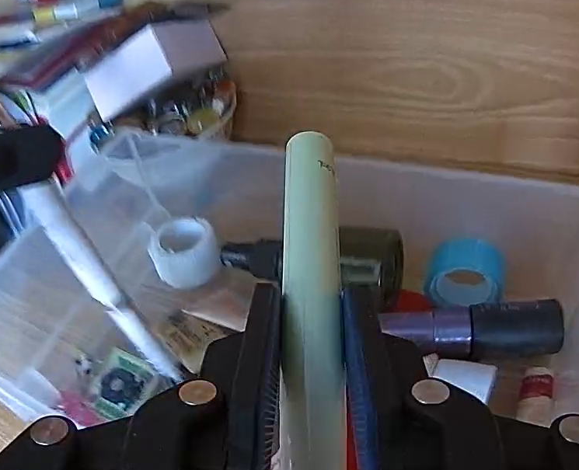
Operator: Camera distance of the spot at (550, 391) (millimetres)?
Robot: Estimated at 181 millimetres.
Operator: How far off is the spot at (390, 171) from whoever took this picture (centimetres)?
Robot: About 21.1 centimetres from the camera.
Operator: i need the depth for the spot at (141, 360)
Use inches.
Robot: The depth is 9.0 inches.
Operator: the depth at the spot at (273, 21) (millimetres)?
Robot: About 304 millimetres from the camera.
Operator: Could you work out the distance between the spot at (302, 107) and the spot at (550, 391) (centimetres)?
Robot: Estimated: 25.3 centimetres.
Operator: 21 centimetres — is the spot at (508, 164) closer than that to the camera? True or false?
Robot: False.
